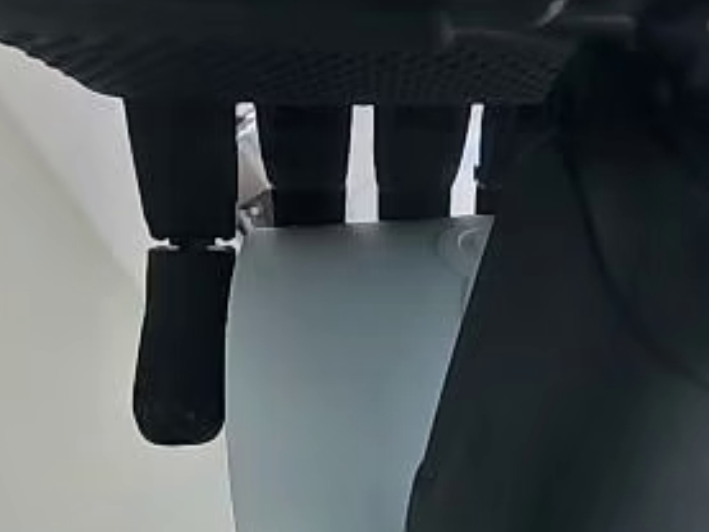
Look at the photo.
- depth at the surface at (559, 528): 3.1 inches
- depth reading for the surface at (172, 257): 6.3 inches
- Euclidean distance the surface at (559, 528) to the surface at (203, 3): 2.3 inches
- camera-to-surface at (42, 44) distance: 2.9 inches
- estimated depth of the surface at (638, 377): 2.7 inches
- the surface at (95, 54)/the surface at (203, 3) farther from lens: the surface at (95, 54)
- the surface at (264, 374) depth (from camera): 5.0 inches
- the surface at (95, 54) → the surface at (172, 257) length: 3.1 inches
